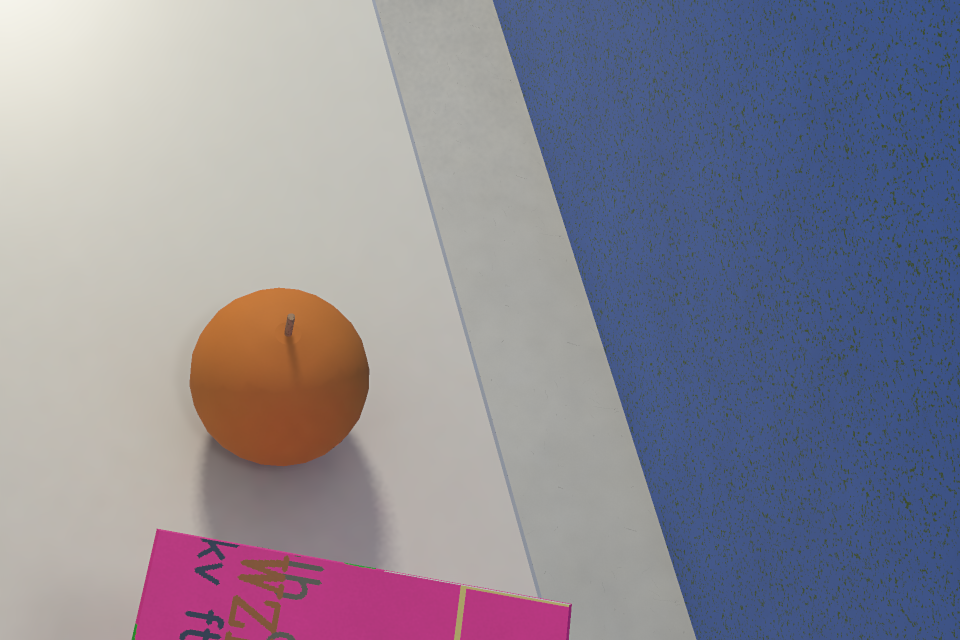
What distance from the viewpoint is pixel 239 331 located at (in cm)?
62.4

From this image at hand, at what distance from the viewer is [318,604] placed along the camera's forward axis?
45.4 cm

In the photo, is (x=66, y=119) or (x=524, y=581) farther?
(x=66, y=119)

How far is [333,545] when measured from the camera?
0.646 m

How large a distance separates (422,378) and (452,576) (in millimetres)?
77

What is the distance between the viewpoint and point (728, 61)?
3.897ft

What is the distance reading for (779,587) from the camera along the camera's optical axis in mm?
1199

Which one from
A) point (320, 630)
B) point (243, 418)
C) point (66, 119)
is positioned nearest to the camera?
point (320, 630)

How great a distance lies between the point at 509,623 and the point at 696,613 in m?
0.898

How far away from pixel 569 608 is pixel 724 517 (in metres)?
0.819

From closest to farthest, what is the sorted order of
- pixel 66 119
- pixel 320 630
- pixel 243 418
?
pixel 320 630
pixel 243 418
pixel 66 119

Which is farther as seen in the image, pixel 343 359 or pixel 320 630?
pixel 343 359

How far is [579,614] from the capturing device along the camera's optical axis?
4.383ft

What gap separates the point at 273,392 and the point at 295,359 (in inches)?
0.50

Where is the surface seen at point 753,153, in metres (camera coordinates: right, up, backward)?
(0.166, 0.101, -1.168)

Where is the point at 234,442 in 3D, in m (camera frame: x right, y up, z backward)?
(-0.080, -0.040, -0.629)

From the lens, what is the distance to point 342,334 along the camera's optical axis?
632 mm

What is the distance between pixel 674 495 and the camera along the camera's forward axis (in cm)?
135.3

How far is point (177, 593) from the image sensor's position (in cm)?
44.9

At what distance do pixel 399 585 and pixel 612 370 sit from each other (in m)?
0.993

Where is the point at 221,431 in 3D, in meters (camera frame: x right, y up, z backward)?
(-0.084, -0.036, -0.628)

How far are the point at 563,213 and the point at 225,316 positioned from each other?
89.9 cm
